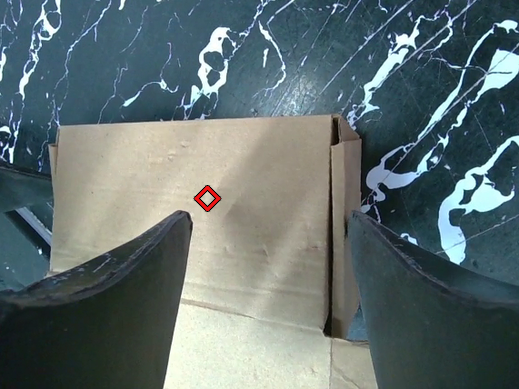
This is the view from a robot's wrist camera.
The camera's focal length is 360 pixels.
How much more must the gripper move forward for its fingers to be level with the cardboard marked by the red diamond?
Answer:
Approximately 2.1 cm.
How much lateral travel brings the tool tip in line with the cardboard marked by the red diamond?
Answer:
Left 3.0 cm.
